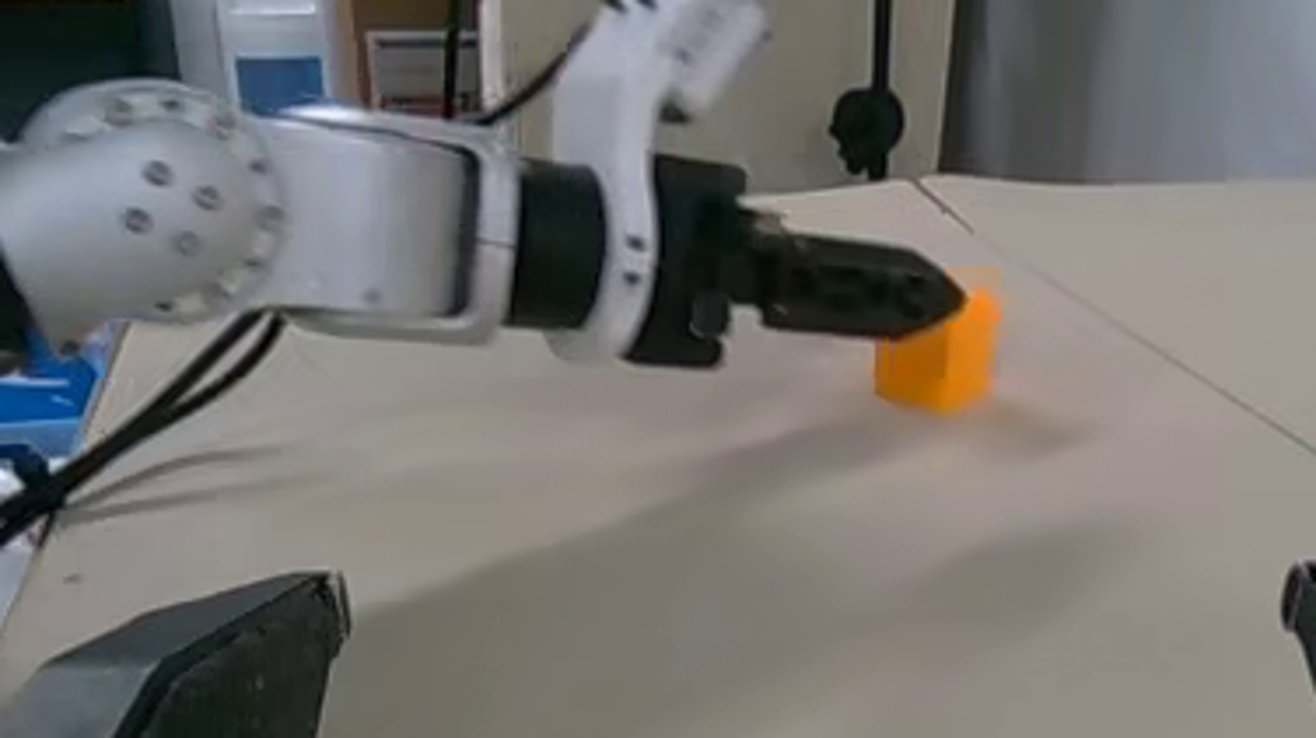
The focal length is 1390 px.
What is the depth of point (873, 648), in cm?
34.2
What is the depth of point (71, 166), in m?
0.311
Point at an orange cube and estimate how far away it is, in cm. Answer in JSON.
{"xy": [936, 369], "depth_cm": 47.5}
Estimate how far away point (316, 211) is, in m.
0.341
